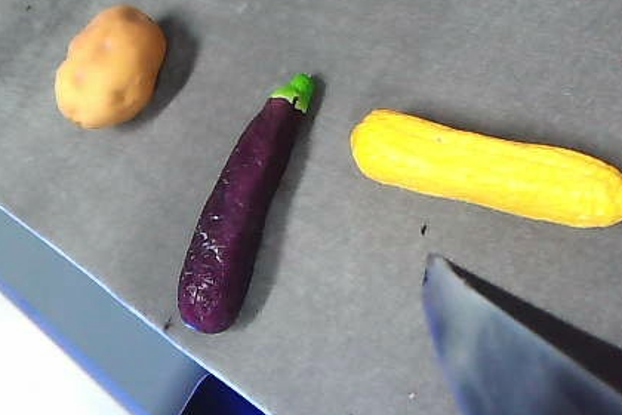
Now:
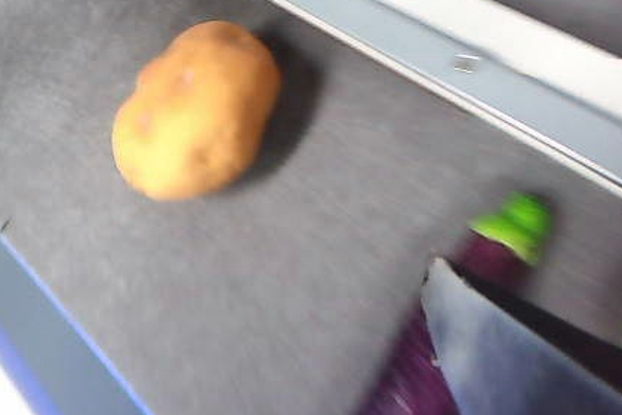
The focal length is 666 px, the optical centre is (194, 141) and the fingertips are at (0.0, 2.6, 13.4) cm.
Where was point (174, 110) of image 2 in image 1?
[98, 66]
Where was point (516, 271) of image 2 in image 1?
[296, 120]
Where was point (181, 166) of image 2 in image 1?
[106, 103]
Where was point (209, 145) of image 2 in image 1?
[124, 88]
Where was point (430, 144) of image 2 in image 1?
[252, 62]
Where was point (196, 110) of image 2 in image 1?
[114, 65]
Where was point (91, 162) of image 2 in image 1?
[38, 123]
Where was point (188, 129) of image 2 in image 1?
[109, 78]
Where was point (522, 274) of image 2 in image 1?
[299, 121]
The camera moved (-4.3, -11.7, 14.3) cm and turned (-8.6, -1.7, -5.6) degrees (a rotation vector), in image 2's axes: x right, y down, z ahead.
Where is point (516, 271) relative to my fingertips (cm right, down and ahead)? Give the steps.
In image 1: (296, 120)
Lens distortion: small
Corrected for the turn = (296, 120) rotated by (8.6, 1.7, 5.6) degrees = (325, 30)
Disparity in y = 30 - 271 = -241 px
Pixels from centre = 30 - 141 = -111 px
Depth = (focal length · move down - pixels from centre · move ahead) / disparity = (666 · (-11.7) - (-111) · 14.3) / (-241) = (-7792.2 - (-1587.3)) / (-241) = -6204.9 / (-241) = 25.7 cm
Right of the camera = (x - centre x) · depth / focal length = (516 - 194) · 25.7 / 666 = 12.4 cm
Down from the camera = (y - centre y) · depth / focal length = (271 - 141) · 25.7 / 666 = 5.0 cm
From the fingertips = (right, down, depth) - fingertips = (12.4, 5.0, 25.7) - (0.0, 2.6, 13.4) = (12.4, 2.4, 12.3) cm
Between the fingers? no
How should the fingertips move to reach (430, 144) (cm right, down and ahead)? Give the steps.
In image 1: (252, 62)
Lens distortion: small
Corrected for the turn = (252, 62) rotated by (8.6, 1.7, 5.6) degrees = (287, -35)
Disparity in y = -35 - 144 = -179 px
Pixels from centre = -35 - 141 = -176 px
Depth = (focal length · move down - pixels from centre · move ahead) / disparity = (666 · (-11.7) - (-176) · 14.3) / (-179) = (-7792.2 - (-2516.8)) / (-179) = -5275.4 / (-179) = 29.5 cm
Right of the camera = (x - centre x) · depth / focal length = (430 - 194) · 29.5 / 666 = 10.5 cm
Down from the camera = (y - centre y) · depth / focal length = (144 - 141) · 29.5 / 666 = 0.1 cm
From the fingertips = (right, down, depth) - fingertips = (10.5, 0.1, 29.5) - (0.0, 2.6, 13.4) = (10.5, -2.5, 16.1) cm
Between the fingers? no
